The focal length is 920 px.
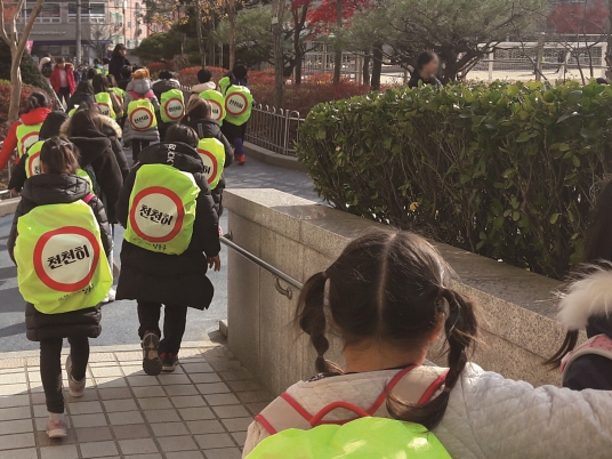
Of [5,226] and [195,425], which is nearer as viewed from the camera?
[195,425]

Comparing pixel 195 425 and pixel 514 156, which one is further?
pixel 195 425

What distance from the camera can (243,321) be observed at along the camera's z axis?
629 cm

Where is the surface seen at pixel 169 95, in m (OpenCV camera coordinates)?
(-2.09, -2.06, 14.12)

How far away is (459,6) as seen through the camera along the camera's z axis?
18.3 meters

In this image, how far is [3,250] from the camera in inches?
380

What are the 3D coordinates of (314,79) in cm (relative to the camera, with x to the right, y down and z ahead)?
(27, -468, 2861)

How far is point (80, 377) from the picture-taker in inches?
215

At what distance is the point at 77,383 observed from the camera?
550cm

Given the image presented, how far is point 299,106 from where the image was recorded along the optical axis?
64.0ft

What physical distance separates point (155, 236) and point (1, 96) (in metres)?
13.1

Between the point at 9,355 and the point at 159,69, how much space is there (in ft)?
121

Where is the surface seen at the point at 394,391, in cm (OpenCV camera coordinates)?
(17, 31, 176)

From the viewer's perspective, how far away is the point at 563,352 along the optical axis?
7.87 ft

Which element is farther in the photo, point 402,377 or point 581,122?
point 581,122

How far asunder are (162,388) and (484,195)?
2.58m

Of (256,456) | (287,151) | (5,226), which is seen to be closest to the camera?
(256,456)

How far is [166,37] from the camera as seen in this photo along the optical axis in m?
48.8

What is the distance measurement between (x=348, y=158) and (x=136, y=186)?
132 centimetres

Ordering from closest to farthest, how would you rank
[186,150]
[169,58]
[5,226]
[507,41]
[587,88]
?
[587,88], [186,150], [5,226], [507,41], [169,58]

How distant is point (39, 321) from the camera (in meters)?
4.92

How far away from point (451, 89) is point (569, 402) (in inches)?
130

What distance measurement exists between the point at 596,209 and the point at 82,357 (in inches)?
158
